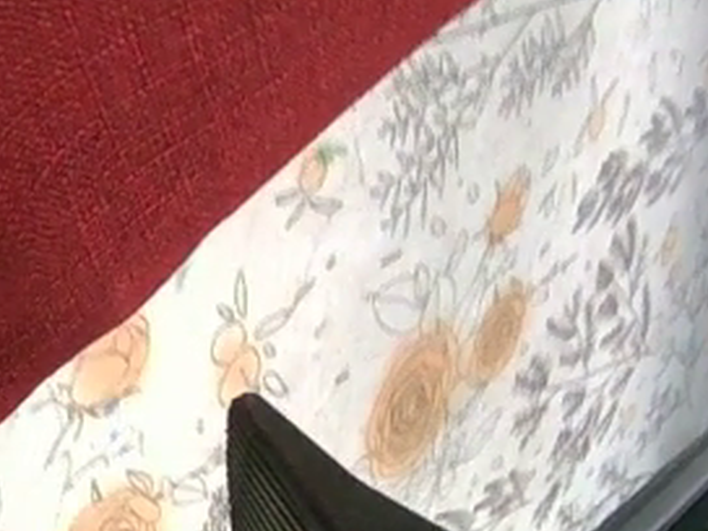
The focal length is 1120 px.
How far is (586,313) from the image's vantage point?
0.370 metres

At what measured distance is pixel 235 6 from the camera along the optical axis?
0.152m

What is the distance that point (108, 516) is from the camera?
0.198 m

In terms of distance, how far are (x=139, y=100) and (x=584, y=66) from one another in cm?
19.0

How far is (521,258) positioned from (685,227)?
0.422ft

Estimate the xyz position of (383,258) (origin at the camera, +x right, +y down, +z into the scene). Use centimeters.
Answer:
(0.5, -0.1, 25.4)

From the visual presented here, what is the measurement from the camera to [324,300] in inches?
9.39

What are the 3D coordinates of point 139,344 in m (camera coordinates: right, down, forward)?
(-0.037, 0.014, 0.190)

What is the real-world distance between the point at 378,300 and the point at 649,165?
149 millimetres

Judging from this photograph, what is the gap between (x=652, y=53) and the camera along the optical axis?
348 millimetres

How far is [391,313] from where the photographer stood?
0.265 m

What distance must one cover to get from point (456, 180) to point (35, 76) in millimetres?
155

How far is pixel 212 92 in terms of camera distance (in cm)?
15.5

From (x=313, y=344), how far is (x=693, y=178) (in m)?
0.216

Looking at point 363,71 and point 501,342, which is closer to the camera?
point 363,71

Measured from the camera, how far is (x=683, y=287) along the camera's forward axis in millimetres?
442

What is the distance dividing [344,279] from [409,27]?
6.6 centimetres

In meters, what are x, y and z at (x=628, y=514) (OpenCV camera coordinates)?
(0.105, 0.099, 0.483)

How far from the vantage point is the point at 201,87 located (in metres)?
0.152
